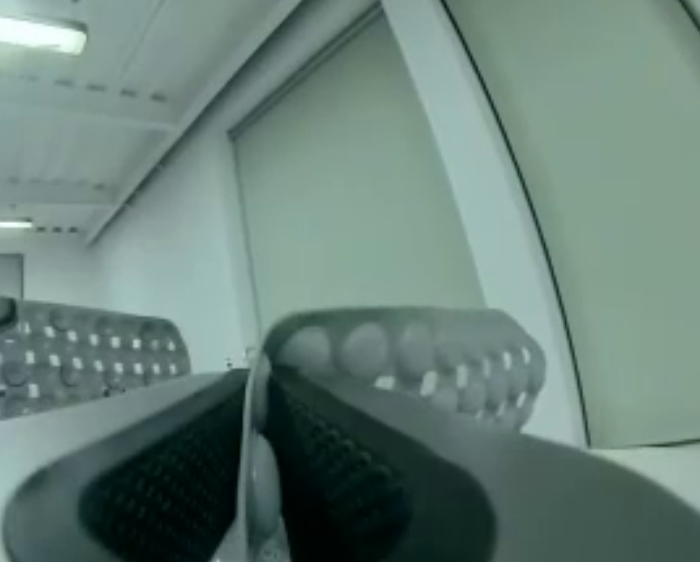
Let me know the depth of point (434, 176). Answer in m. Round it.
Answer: 1.6 metres
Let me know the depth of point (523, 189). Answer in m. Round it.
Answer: 1.3 metres
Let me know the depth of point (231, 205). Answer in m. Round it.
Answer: 2.3 metres
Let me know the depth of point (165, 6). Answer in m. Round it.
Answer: 1.7 metres
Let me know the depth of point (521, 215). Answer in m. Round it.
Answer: 1.3 metres
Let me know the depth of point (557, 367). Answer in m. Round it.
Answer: 1.2 metres
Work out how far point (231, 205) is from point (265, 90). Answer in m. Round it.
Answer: 0.7 metres
